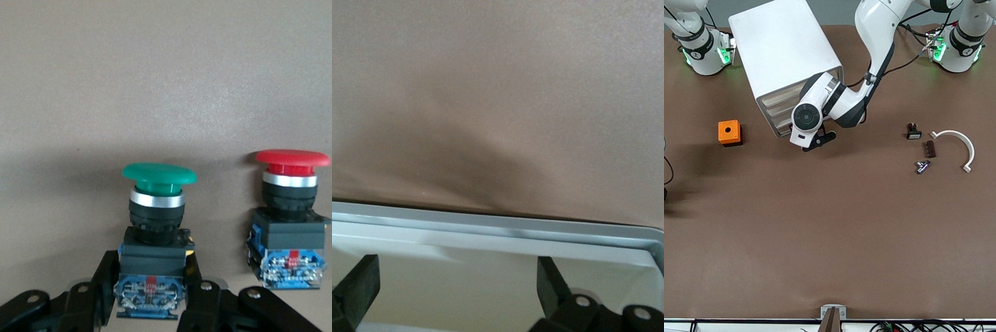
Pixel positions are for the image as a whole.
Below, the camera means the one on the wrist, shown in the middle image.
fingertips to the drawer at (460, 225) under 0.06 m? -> Yes
